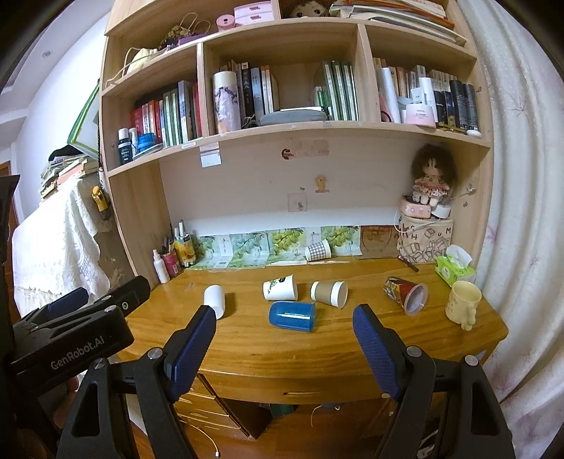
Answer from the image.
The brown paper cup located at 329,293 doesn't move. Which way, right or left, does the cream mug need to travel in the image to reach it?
Left
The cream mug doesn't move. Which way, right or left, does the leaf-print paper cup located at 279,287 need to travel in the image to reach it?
Right
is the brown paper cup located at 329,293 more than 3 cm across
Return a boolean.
True
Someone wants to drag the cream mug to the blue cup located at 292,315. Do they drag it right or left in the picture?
Left
